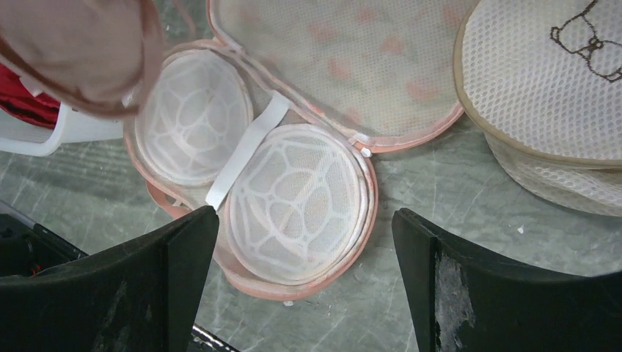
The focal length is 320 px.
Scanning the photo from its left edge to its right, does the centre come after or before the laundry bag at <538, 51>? before
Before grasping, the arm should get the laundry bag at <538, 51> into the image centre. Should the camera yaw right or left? right
